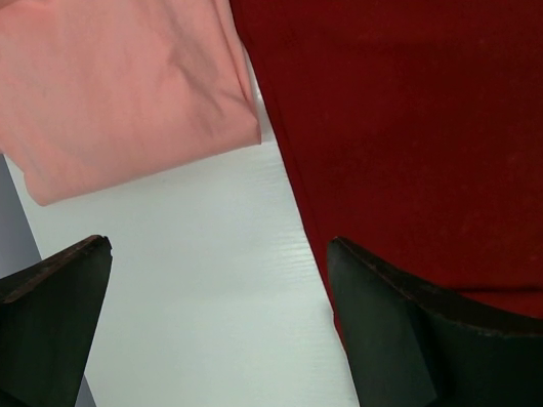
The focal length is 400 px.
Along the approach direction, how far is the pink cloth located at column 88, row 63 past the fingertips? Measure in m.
0.149 meters
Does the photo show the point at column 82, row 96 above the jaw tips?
yes
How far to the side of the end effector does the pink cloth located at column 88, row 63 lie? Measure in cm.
8.6 centimeters left
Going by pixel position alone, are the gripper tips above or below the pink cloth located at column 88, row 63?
below
